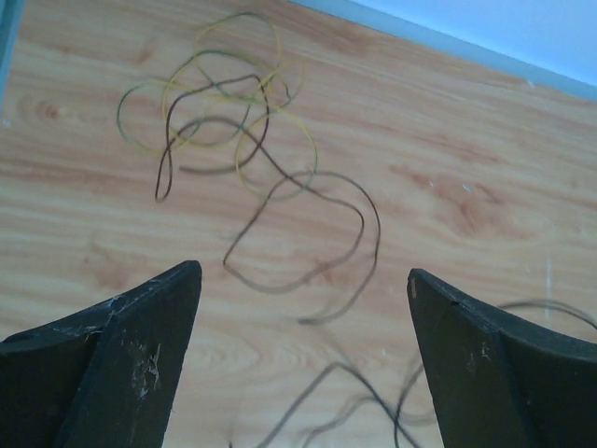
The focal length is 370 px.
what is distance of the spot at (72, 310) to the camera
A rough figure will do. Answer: 0.30 meters
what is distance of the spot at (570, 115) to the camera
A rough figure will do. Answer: 0.40 meters
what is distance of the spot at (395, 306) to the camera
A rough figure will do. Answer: 0.35 meters
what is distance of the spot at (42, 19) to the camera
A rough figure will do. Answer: 0.29 meters
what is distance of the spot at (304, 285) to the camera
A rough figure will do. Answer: 0.34 meters
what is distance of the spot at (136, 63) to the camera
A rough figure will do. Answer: 0.31 meters
